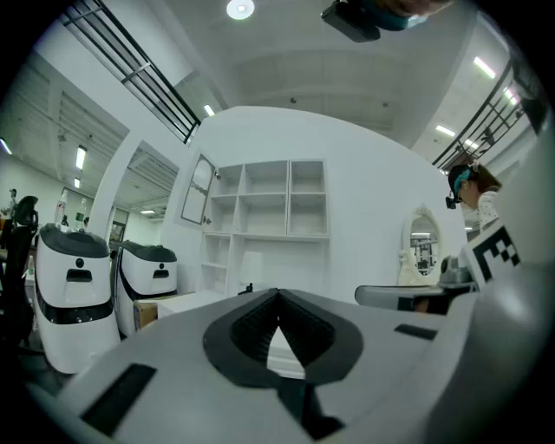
So is the surface at (x=166, y=259) further from the camera than 40 cm, would you say? (yes/no)

Yes.

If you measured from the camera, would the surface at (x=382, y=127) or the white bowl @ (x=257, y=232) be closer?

Not in this picture.

Between the surface at (x=300, y=283) and the surface at (x=315, y=183), how much farther out is the latter?

17.4 cm.

The shelf @ (x=264, y=237) — depth?

96.1 cm.

